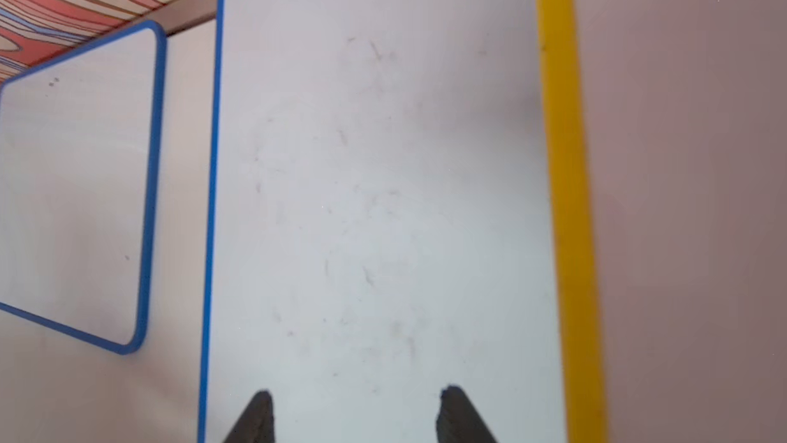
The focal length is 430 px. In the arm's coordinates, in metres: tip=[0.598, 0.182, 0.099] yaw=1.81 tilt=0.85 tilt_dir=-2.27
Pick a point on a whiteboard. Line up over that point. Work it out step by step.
Whiteboard: at (65, 268)
Spot straight below the gripper: (482, 351)
Gap right in the image ≈ -0.346 m
Gap up in the image ≈ 0.021 m
Image right, in the arm's axes = (cos(yaw), sin(yaw)) = (cos(1.81), sin(1.81)) = (-0.237, 0.972)
Image up, in the arm's axes = (-sin(yaw), cos(yaw)) = (-0.972, -0.237)
Move = gap right · image right + gap up · image up = -0.346 · (-0.237, 0.972) + 0.021 · (-0.972, -0.237) = (0.062, -0.341) m
Goal = tip + move = (0.598, 0.182) + (0.062, -0.341) = (0.660, -0.159) m
Length of the move = √(0.062² + (-0.341)²) = 0.347 m
Lined up before the move (within 0.02 m)? 0.347 ≥ 0.02, so no
